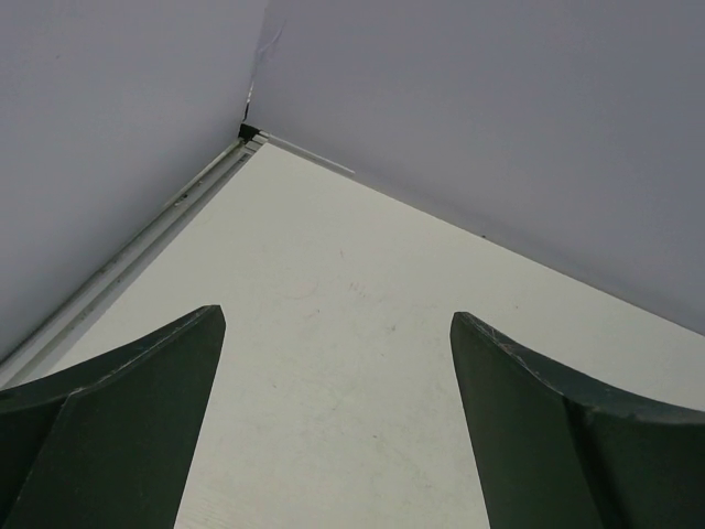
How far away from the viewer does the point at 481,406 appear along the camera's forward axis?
0.11 meters

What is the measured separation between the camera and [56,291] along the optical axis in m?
0.43

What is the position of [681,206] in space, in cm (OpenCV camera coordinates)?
(50.2, -9.5, 64.9)

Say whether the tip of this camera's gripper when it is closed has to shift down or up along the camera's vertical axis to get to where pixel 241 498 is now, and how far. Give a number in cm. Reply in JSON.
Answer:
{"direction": "down", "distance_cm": 16.7}

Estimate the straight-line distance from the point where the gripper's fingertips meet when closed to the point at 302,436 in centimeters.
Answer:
28.7

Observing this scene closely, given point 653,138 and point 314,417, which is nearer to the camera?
point 314,417

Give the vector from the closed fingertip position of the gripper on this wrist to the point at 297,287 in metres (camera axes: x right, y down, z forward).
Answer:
(-0.058, 0.004, 0.373)

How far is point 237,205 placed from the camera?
0.59 metres

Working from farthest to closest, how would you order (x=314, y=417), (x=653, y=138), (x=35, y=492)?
(x=653, y=138) > (x=314, y=417) > (x=35, y=492)

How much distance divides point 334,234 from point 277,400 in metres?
0.27

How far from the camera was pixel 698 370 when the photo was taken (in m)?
0.67

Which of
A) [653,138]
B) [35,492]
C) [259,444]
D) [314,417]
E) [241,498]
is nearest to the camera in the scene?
[35,492]

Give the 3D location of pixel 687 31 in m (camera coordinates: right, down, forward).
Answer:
(0.399, -0.281, 0.507)

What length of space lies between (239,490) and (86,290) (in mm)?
256

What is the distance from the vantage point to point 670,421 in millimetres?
54

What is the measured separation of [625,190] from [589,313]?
0.648ft

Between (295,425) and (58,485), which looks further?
(295,425)

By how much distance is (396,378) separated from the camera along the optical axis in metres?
0.48

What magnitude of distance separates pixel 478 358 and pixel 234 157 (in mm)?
635

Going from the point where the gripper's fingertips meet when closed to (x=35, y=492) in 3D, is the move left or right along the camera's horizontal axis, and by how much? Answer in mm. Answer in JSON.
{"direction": "left", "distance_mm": 43}

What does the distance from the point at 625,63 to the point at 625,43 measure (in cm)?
2.5

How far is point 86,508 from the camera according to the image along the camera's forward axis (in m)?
0.08

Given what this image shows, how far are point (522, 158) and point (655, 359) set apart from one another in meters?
0.37

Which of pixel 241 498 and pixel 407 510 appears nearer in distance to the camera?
pixel 241 498

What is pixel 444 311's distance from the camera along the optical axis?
57.7cm

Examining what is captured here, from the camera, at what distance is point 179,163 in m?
0.57

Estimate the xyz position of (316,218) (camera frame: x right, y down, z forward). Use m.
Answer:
(-0.048, -0.073, 0.624)
